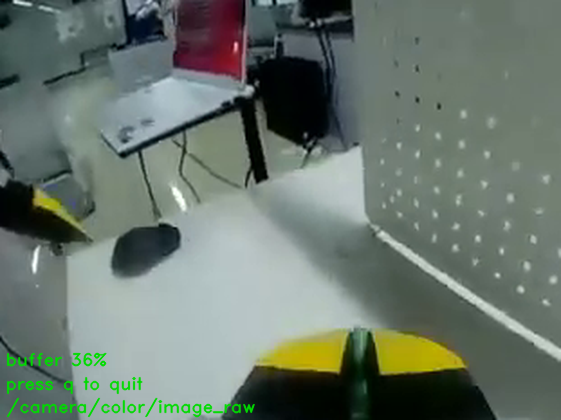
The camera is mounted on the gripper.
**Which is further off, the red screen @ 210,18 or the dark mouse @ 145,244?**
The red screen.

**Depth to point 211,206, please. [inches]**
22.3 in.

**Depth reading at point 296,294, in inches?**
15.3 in.

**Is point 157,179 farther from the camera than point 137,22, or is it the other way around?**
Point 137,22.

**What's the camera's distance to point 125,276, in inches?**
17.8 in.

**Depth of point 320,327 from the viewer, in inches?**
13.7 in.

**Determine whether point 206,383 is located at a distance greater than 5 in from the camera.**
Yep.

